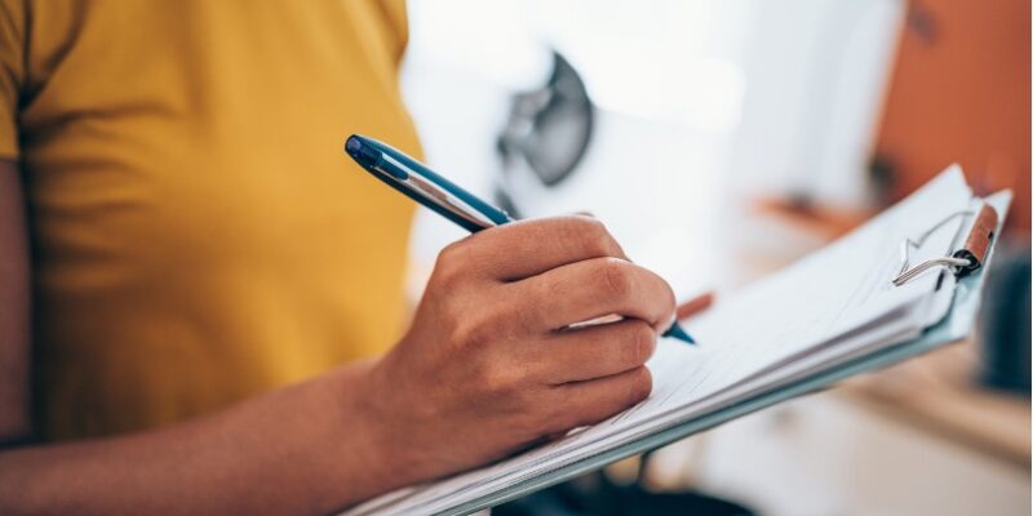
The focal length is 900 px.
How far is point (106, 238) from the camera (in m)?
0.384
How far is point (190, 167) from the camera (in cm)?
38.5
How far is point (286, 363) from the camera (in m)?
0.447
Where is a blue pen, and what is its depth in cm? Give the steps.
Pixel: (438, 194)
Endpoints: (347, 139), (694, 341)
Size in pixels = sqrt((694 - 347)^2 + (341 - 139)^2) = 402 px
True size ≈ 13.9 cm
Distance from the camera = focal length * true size / size in pixels = 900 * 13.9 / 402 = 31.1 cm
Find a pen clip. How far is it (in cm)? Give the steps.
Pixel: (435, 194)
Endpoints: (381, 159), (493, 226)
Size in pixels = sqrt((493 - 381)^2 + (226 - 159)^2) = 131 px
True size ≈ 4.6 cm
Distance from the camera = focal length * true size / size in pixels = 900 * 4.6 / 131 = 31.6 cm
